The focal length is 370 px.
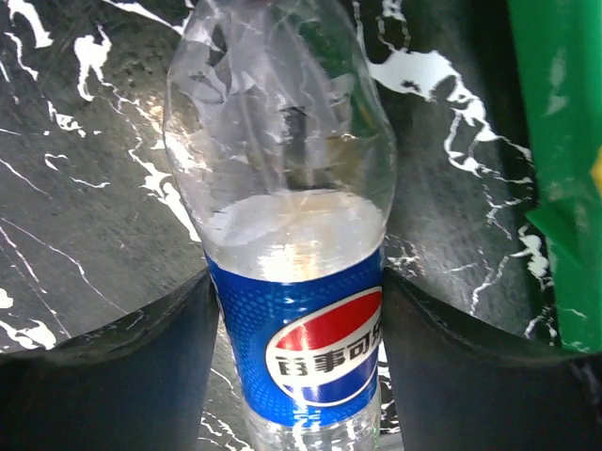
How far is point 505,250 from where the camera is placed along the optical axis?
16.8 centimetres

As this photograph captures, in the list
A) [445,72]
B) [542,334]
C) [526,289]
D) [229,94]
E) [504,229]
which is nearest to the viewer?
[229,94]

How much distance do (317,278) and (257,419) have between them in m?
0.07

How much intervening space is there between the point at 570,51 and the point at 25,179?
0.585 feet

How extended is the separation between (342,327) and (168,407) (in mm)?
55

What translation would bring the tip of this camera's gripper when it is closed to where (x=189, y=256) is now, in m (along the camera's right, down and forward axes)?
(-0.049, -0.008, 0.015)

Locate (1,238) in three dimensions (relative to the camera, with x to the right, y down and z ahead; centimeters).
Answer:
(-12.9, 0.4, 15.5)

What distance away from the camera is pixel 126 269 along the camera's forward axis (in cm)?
16.7

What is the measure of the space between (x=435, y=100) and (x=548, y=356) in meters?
0.09

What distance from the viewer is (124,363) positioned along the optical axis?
6.8 centimetres

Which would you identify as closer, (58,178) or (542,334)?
(58,178)

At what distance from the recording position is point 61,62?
116 mm

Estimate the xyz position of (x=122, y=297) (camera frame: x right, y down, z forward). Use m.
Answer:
(-0.088, 0.033, 0.177)

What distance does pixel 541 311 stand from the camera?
19.4 cm

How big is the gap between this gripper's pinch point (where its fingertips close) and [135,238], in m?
0.07

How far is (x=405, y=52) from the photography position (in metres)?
0.12

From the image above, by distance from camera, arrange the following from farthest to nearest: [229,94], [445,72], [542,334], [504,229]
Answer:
[542,334], [504,229], [445,72], [229,94]

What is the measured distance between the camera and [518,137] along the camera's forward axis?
0.445ft

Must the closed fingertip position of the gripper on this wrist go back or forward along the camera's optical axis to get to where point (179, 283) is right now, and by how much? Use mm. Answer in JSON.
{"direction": "forward", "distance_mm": 24}

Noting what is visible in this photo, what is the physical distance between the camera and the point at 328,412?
0.437 feet

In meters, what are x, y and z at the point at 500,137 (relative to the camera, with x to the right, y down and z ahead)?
(0.073, -0.034, 0.136)

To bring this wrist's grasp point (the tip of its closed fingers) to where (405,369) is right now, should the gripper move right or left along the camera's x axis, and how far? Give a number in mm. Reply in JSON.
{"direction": "right", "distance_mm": 31}

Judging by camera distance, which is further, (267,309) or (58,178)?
(58,178)

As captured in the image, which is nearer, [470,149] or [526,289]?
[470,149]

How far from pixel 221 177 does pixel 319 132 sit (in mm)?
30

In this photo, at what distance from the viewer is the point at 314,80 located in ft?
0.33

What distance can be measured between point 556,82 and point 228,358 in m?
0.19
